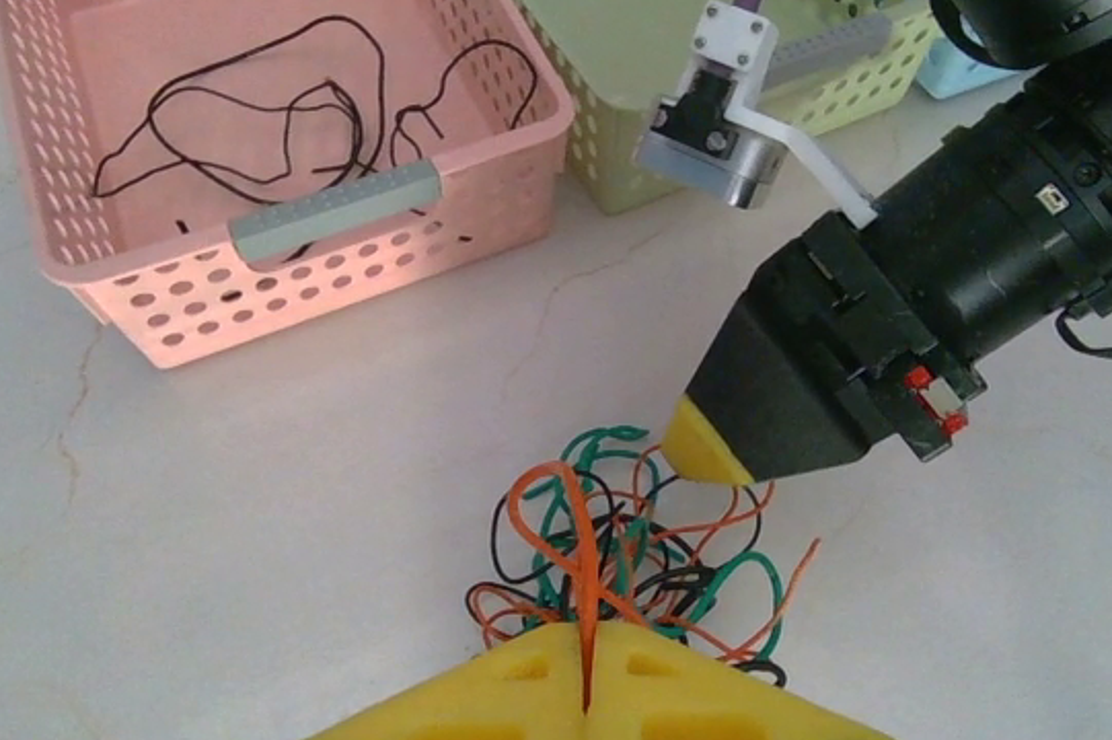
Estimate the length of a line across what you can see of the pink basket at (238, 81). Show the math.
Real size: about 20.9 cm
Endpoints: (13, 133), (520, 18)
Size in the image = sqrt((520 - 13)^2 + (133 - 18)^2) = 520 px
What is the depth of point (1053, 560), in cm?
32.5
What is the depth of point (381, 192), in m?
0.30
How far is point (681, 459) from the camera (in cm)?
27.1
